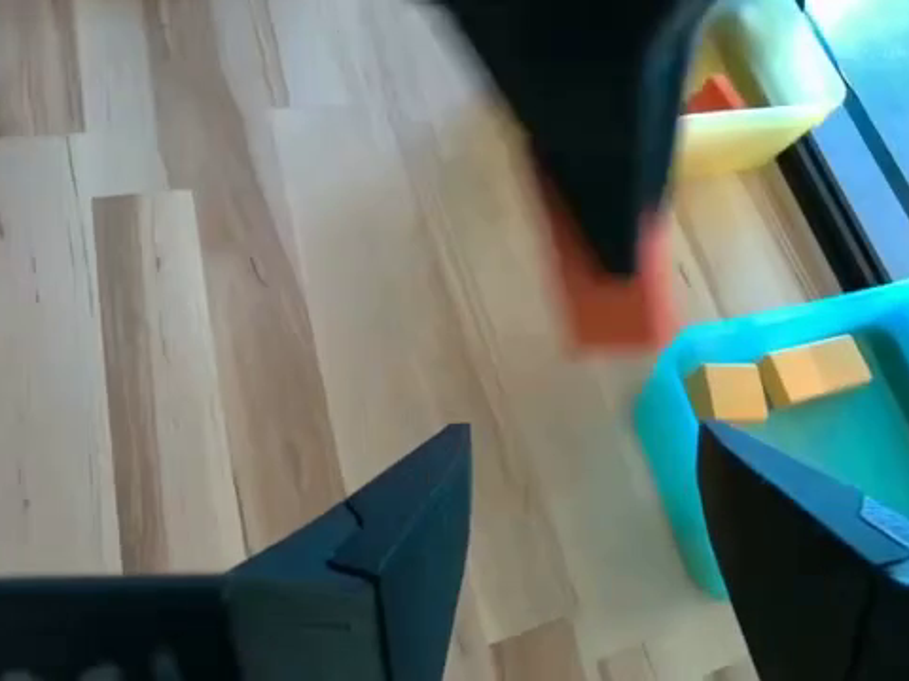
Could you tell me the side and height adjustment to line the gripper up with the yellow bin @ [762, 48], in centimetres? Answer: Right: 14 cm, up: 10 cm
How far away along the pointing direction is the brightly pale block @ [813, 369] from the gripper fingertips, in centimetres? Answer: ~22 cm
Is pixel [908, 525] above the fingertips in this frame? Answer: No
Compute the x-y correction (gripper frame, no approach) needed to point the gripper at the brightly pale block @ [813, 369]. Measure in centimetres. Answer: Right: 15 cm, down: 8 cm
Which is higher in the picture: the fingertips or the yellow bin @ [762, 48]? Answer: The yellow bin @ [762, 48]
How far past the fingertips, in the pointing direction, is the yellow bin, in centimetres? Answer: ~36 cm
